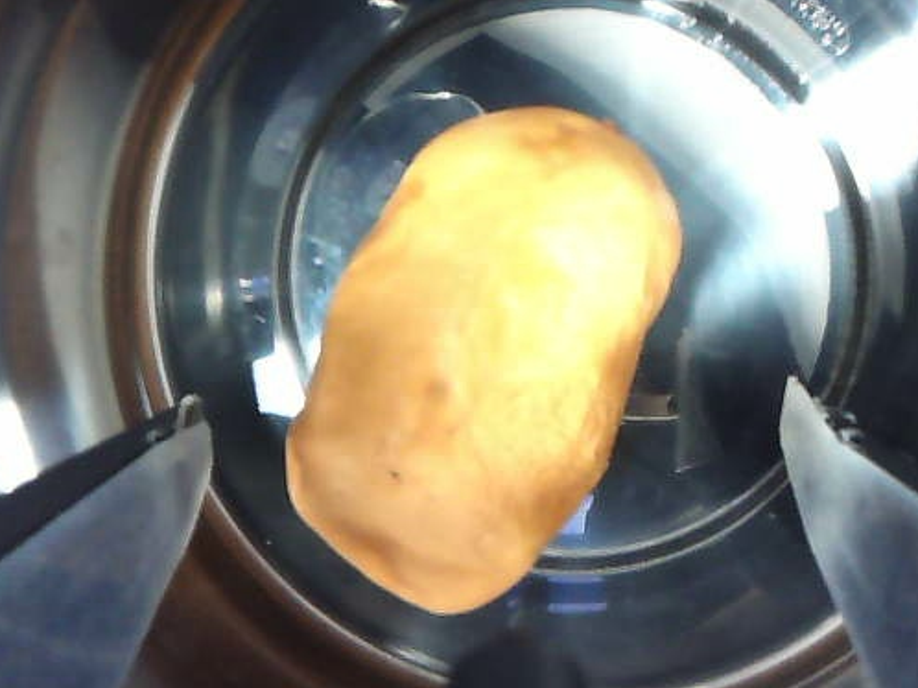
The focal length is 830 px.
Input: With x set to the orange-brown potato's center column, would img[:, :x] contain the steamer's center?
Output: Yes
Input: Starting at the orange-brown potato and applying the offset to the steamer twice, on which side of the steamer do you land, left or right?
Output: Left
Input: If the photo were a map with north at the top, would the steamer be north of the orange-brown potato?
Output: Yes
